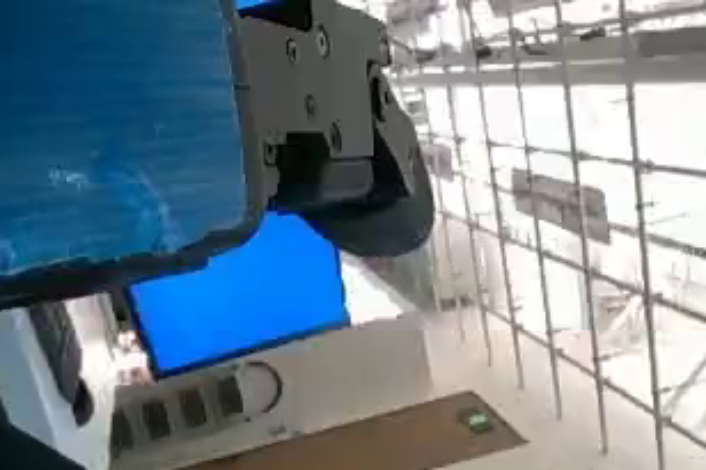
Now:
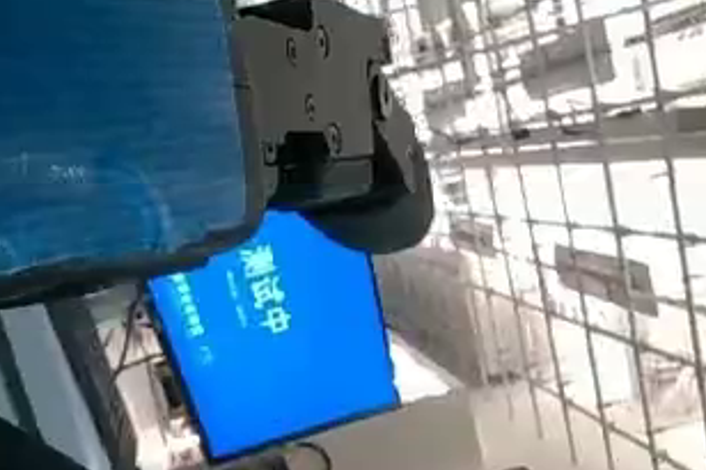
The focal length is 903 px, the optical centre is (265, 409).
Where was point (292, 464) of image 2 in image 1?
[242, 383]
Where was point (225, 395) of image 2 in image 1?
[177, 313]
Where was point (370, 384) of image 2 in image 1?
[322, 305]
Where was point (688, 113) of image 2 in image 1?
[652, 36]
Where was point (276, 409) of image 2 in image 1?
[224, 324]
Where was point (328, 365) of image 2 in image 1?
[279, 281]
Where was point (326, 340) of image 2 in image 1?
[277, 255]
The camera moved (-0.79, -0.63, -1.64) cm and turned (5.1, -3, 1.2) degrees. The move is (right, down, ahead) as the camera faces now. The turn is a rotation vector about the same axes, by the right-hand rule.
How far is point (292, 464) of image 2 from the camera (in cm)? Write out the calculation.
Same point in image 1: (242, 383)
Lens distortion: small
Without the rotation = (242, 383) rotated by (-5.1, 3, -1.2) degrees = (290, 463)
Parallax in x = 290 − 292 = -2 px, too small to triangulate
Depth by eye ≈ 516.6 cm
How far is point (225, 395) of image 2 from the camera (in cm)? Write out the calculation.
Same point in image 1: (177, 313)
Lens distortion: small
Without the rotation = (177, 313) rotated by (-5.1, 3, -1.2) degrees = (224, 395)
Parallax in x = 224 − 225 = -1 px, too small to triangulate
Depth by eye ≈ 147.7 cm
